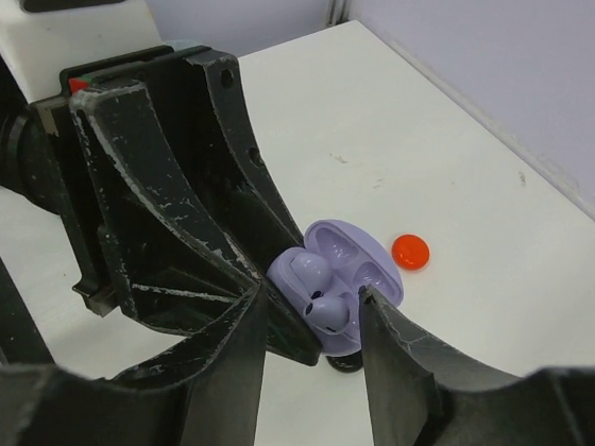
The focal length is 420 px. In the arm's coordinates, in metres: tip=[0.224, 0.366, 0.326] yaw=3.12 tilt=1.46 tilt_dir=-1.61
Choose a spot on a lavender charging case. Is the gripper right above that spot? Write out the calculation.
Lavender charging case: at (357, 261)
Spot straight below the gripper: (311, 300)
Error right in the image ≈ 0.018 m
Error up in the image ≈ 0.016 m
Image right, in the arm's axes = (cos(yaw), sin(yaw)) = (cos(3.12), sin(3.12)) = (-1.000, 0.022)
Image up, in the arm's axes = (-sin(yaw), cos(yaw)) = (-0.022, -1.000)
Move = error right × image right + error up × image up = 0.018 × (-1.000, 0.022) + 0.016 × (-0.022, -1.000) = (-0.018, -0.016) m
New position = tip + move = (0.224, 0.366) + (-0.018, -0.016) = (0.206, 0.350) m
Length of the move = √((-0.018)² + (-0.016)²) = 0.024 m
Lined up (within 0.02 m)? 0.024 ≥ 0.02, so no
